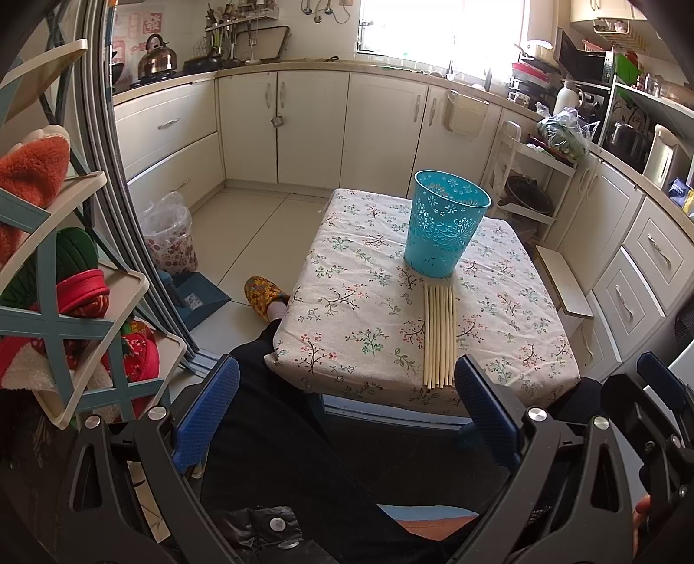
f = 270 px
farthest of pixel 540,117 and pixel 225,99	pixel 225,99
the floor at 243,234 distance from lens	1.213 m
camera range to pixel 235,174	1.445 m
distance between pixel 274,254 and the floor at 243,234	0.232 m
